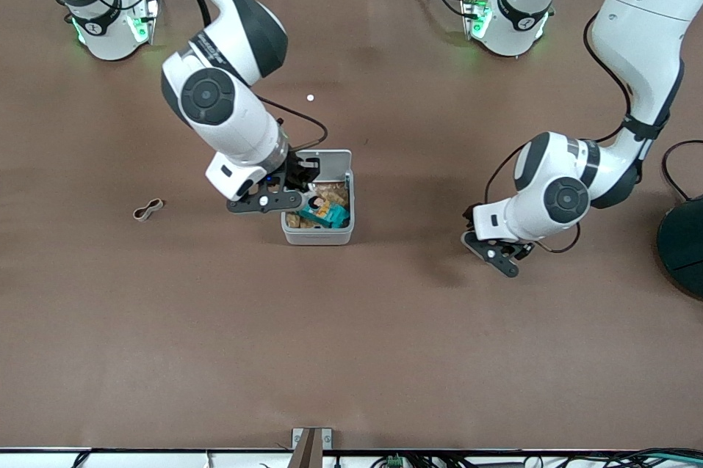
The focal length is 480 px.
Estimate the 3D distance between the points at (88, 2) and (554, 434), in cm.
137.5
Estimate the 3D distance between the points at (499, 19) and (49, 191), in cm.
119.4
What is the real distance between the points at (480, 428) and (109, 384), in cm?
76.4
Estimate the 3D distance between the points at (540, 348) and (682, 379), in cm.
28.6
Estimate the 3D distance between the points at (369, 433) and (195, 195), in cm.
64.9
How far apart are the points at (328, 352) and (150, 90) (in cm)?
80.6
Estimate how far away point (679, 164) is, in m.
1.17
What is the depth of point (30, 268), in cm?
110.6
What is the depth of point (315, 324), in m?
1.05
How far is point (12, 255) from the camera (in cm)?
111.7
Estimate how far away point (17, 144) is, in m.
1.22
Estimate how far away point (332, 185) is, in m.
1.07
